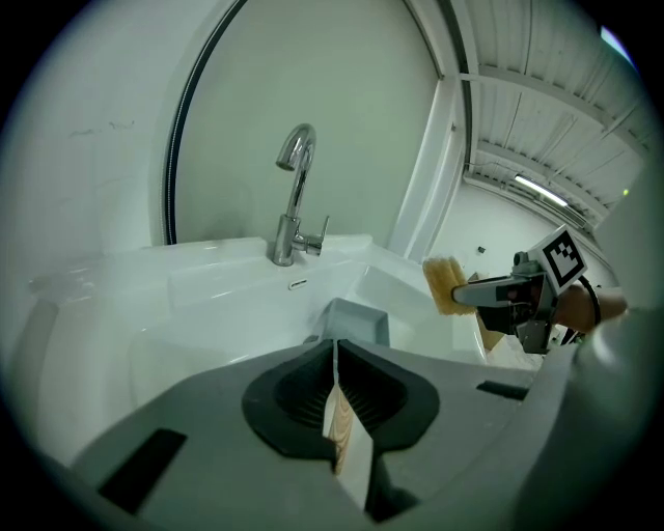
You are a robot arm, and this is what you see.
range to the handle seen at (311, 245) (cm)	32.6
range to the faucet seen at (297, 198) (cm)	28.7
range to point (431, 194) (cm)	125.5
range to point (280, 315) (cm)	31.1
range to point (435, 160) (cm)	110.6
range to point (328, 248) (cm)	50.6
